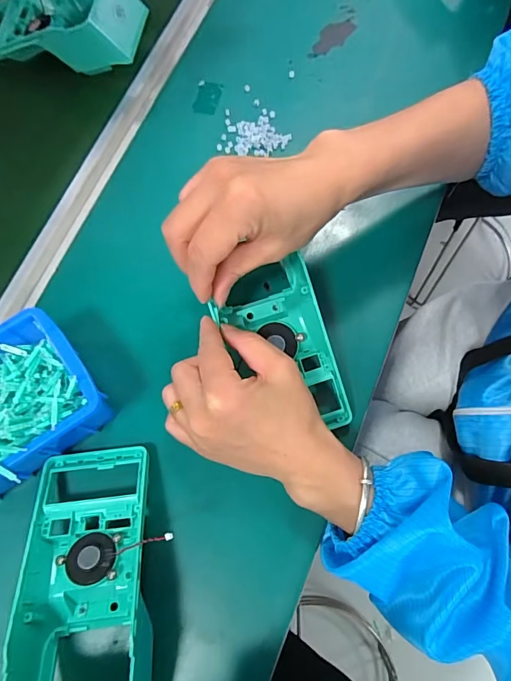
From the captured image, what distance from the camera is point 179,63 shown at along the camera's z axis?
0.47 meters

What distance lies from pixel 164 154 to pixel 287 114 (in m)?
0.13

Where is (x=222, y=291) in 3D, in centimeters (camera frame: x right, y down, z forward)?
(-2.2, -3.1, 31.7)

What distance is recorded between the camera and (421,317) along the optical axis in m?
0.52

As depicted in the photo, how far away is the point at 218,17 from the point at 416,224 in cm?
31.1

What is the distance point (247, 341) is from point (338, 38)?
37.3cm

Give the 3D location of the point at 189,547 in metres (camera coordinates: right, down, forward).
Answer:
(-0.048, 0.162, 0.306)

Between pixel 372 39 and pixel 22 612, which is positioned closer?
pixel 22 612

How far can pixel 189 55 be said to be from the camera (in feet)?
1.56

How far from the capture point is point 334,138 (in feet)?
1.02

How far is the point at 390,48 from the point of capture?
477 mm

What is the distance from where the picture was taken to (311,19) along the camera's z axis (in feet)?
1.60

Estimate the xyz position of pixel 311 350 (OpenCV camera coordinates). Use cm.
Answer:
(4.8, 1.3, 33.7)

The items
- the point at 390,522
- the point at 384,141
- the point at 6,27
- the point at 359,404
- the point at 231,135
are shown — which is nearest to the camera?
the point at 390,522

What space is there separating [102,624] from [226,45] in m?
0.54

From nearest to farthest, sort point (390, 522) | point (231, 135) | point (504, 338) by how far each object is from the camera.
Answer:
point (390, 522) → point (504, 338) → point (231, 135)

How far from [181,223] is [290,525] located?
0.766ft

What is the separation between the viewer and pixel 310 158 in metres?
0.30

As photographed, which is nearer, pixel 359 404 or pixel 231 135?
pixel 359 404

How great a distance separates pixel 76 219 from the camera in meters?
0.43

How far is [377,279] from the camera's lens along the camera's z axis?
0.38m

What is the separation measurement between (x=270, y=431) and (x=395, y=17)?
476 millimetres

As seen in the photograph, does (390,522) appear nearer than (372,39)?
Yes
